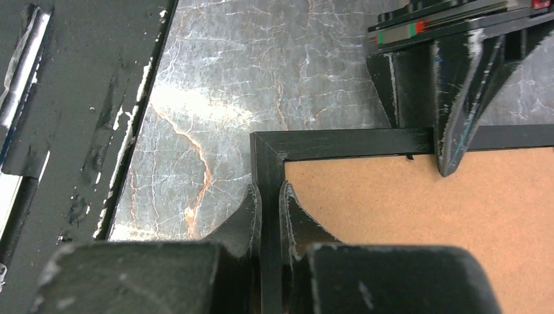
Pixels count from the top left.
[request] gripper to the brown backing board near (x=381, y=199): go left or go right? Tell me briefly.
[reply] I'd say right.
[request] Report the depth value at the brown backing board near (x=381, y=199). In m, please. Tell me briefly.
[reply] The camera is 0.170 metres from the brown backing board near (x=381, y=199).
